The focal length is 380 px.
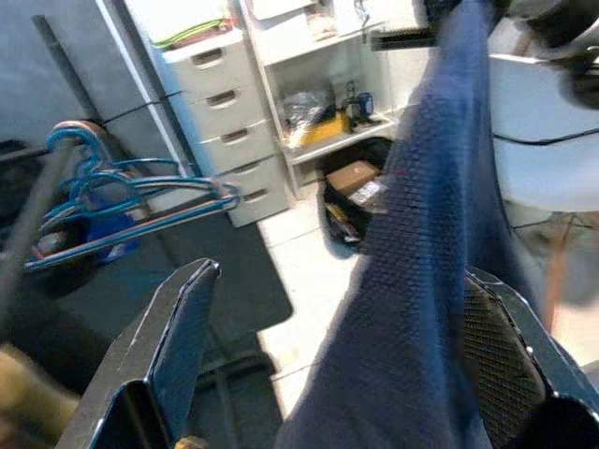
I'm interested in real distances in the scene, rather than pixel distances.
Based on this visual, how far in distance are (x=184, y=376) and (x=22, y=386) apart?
0.33 meters

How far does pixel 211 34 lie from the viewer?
1188 mm

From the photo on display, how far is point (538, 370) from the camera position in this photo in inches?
2.72

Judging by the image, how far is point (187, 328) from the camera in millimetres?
83

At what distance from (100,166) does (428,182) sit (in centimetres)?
56.0

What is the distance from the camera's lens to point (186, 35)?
1164 millimetres

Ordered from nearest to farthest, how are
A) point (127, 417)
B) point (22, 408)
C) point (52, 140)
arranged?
1. point (127, 417)
2. point (22, 408)
3. point (52, 140)

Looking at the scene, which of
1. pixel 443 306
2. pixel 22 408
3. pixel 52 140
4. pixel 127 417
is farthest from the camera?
pixel 52 140

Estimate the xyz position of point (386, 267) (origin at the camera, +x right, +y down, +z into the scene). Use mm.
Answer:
(20, 11, 93)

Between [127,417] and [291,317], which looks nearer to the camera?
[127,417]

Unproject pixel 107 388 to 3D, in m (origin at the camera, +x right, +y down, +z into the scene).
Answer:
(-0.034, 0.029, 0.066)

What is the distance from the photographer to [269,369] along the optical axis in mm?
1027

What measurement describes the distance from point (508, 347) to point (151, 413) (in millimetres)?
71

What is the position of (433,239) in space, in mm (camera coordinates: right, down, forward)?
(31, 5, 91)

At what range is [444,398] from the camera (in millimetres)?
95

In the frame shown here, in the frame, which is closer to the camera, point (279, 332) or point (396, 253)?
point (396, 253)

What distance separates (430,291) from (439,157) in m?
0.03

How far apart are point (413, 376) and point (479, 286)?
0.03 meters

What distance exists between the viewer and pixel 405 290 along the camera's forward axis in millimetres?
92

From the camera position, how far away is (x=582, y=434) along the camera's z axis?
0.207 ft

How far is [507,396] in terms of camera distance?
75mm

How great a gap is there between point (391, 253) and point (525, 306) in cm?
3.0

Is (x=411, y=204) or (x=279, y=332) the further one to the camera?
(x=279, y=332)
